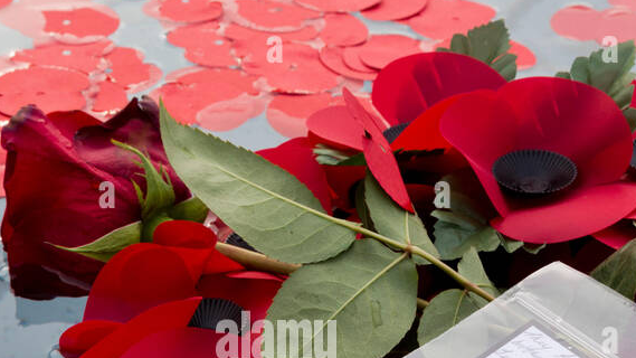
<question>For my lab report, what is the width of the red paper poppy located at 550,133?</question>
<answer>97 mm.</answer>
